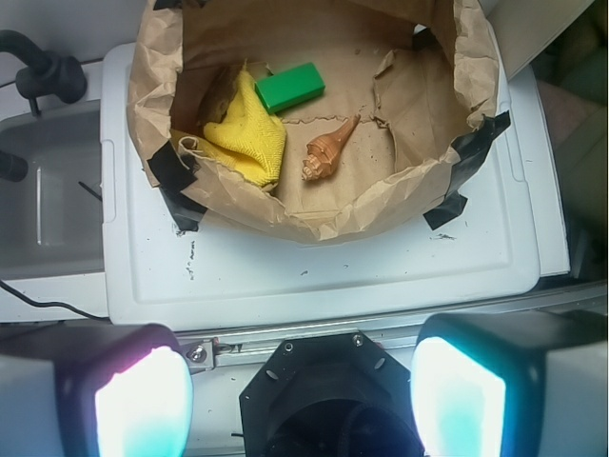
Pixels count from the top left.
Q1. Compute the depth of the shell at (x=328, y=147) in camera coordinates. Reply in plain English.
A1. Looking through the camera, the shell at (x=328, y=147) is about 10.8 inches away.

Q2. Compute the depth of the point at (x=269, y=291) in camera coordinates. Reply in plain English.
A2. Looking through the camera, the point at (x=269, y=291) is about 11.3 inches away.

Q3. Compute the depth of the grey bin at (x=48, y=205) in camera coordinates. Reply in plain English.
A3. Looking through the camera, the grey bin at (x=48, y=205) is about 12.2 inches away.

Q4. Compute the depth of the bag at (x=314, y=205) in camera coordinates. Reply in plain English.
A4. Looking through the camera, the bag at (x=314, y=205) is about 11.7 inches away.

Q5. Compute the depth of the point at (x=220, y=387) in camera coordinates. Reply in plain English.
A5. Looking through the camera, the point at (x=220, y=387) is about 11.1 inches away.

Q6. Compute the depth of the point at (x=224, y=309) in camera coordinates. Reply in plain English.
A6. Looking through the camera, the point at (x=224, y=309) is about 11.3 inches away.

